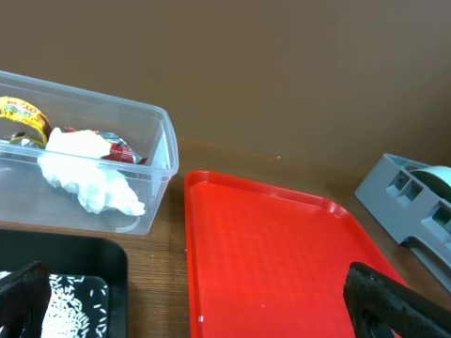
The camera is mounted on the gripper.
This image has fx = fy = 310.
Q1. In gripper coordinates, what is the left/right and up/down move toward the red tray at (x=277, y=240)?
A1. 10.7 cm right, 20.1 cm down

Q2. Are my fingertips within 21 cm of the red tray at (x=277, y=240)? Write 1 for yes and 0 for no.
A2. 0

